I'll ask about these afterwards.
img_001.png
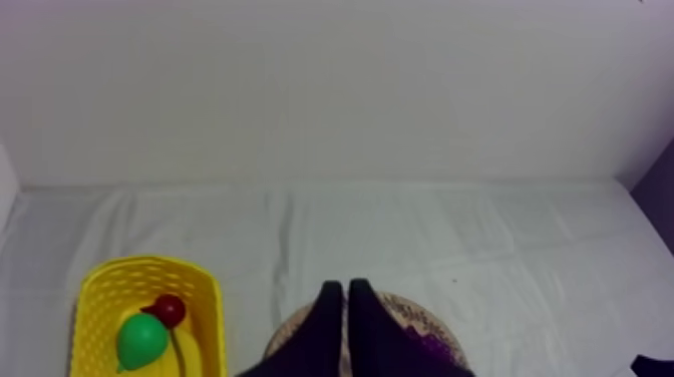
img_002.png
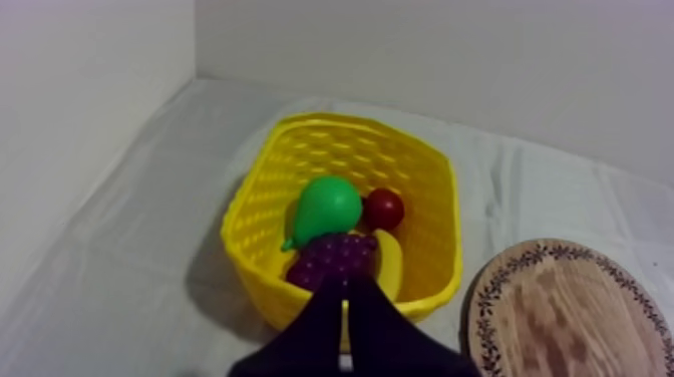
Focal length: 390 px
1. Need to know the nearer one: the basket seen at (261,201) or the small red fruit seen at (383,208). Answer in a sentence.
I'd say the basket.
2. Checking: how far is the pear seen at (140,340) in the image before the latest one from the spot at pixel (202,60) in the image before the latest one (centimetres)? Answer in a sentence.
I get 42.1 cm.
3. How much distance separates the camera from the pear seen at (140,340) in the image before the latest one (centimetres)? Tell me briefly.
44.0 cm or so.
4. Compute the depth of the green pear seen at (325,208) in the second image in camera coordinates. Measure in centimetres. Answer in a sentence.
It's roughly 39.4 cm from the lens.
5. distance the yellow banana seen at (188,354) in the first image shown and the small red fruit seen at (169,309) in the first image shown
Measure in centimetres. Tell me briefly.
Around 7.0 cm.
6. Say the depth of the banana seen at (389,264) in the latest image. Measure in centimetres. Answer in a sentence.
The depth is 37.0 cm.
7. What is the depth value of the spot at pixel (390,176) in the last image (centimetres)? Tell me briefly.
About 44.1 cm from the camera.
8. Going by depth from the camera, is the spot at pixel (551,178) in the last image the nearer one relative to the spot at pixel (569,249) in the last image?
nope
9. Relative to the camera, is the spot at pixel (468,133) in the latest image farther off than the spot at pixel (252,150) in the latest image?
yep
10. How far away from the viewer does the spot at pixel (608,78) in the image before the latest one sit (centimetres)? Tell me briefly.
Estimated at 71.4 cm.
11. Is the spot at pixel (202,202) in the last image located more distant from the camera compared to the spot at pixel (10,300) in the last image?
yep
